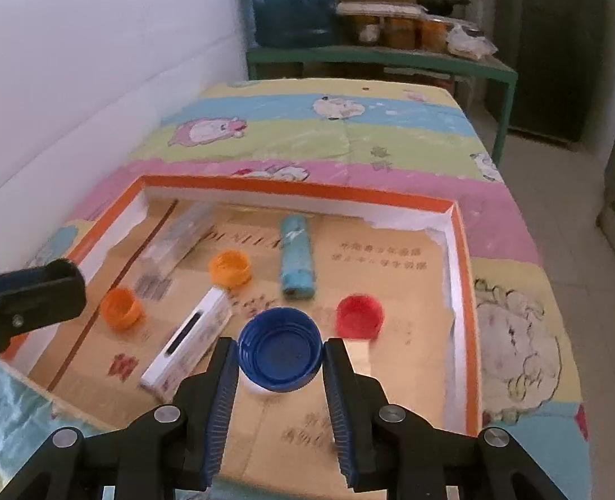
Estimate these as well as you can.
Operator: Is it the spot at 581,313 or the spot at 503,237 that's farther from the camera?
Robot: The spot at 581,313
Operator: How much distance lies between the spot at 420,451 and the spot at 503,237, point to point? A rough figure will do.
Robot: Approx. 28 cm
Operator: Work out how far the spot at 581,313 is from the spot at 142,259. A rough figure will do.
Robot: Approx. 115 cm
Operator: Is it the spot at 532,450 or the spot at 142,259 that's closer to the camera?
Robot: The spot at 532,450
Operator: Can you tell how far the spot at 420,451 is from the camera? A rough figure will do.
Robot: Approx. 6 cm
Operator: From this vantage point, how far off is the spot at 423,200? A rough figure will do.
Robot: Approx. 27 cm
Operator: Checking: how far is the spot at 369,220 from my camera right now? A rough figure will do.
Robot: Approx. 30 cm
